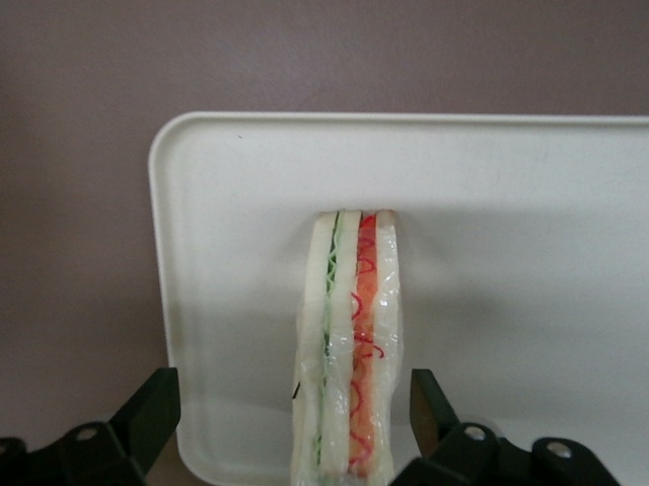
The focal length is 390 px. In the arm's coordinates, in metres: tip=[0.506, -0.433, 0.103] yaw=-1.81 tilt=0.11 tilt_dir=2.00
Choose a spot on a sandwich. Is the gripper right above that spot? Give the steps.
Sandwich: at (350, 345)
Spot straight below the gripper: (304, 352)
Offset right in the picture ≈ 0.021 m
Offset up in the picture ≈ 0.003 m
Picture right, in the arm's axes = (cos(yaw), sin(yaw)) = (cos(-1.81), sin(-1.81)) = (-0.237, -0.972)
Picture up, in the arm's axes = (-sin(yaw), cos(yaw)) = (0.972, -0.237)
Move = offset right × picture right + offset up × picture up = 0.021 × (-0.237, -0.972) + 0.003 × (0.972, -0.237) = (-0.002, -0.021) m
New position = tip + move = (0.506, -0.433) + (-0.002, -0.021) = (0.504, -0.454) m
Distance to move = √((-0.002)² + (-0.021)²) = 0.021 m
Lined up (within 0.02 m)? 0.021 ≥ 0.02, so no
